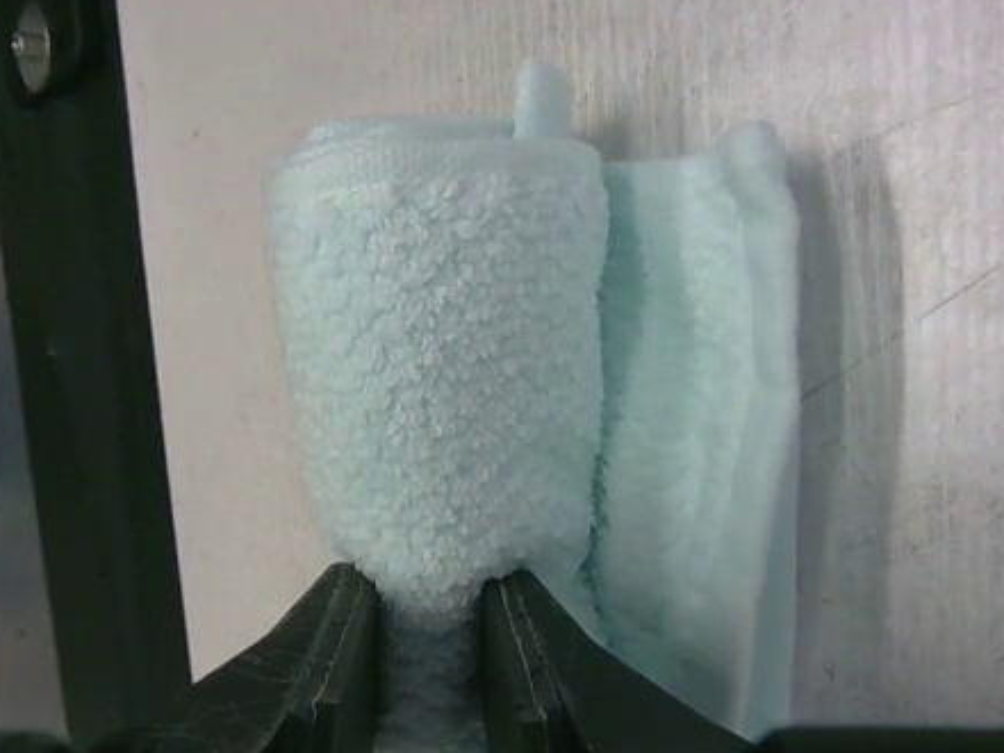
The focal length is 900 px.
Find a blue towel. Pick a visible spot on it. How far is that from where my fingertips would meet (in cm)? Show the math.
Where the fingertips would meet: pixel (417, 574), depth ≈ 14.9 cm
Blue towel: pixel (451, 326), depth ≈ 12.4 cm
Forward = object depth - fingertip depth = 12.4 - 14.9 = -2.5 cm
Right of the fingertips ≈ 0.5 cm
Down from the fingertips ≈ -3.7 cm
Straight-line distance = sqrt(forward^2 + right^2 + down^2) = sqrt((-2.5)^2 + 0.5^2 + (-3.7)^2) = 4.5 cm
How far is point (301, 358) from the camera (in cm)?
13.5
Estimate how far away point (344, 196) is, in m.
0.12
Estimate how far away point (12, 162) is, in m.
0.36
